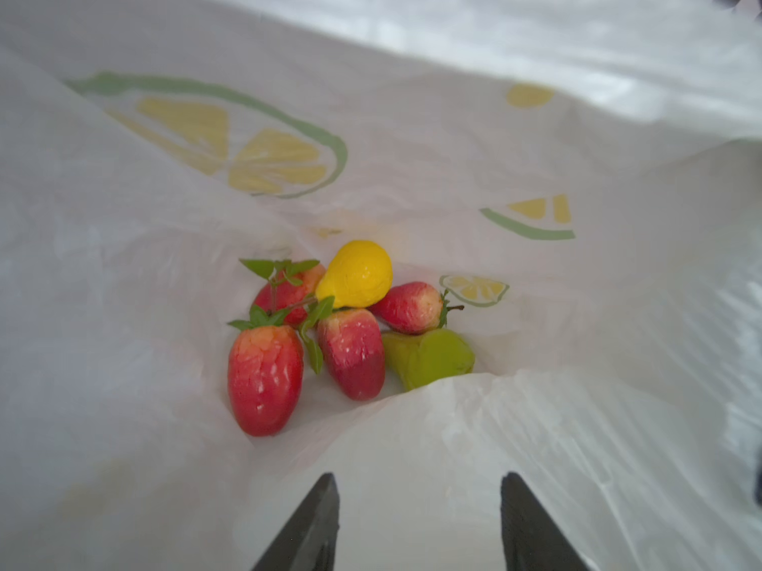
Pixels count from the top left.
Does the end effector need a leftward or rightward shift to align with the green fruit @ (432, 356)?

right

Give the pixel coordinates of any fake fruits.

(348, 353)

what's the side-to-side gap from the fingers to the yellow fruit @ (357, 275)
Answer in mm. Number only. Count right as positive.

-37

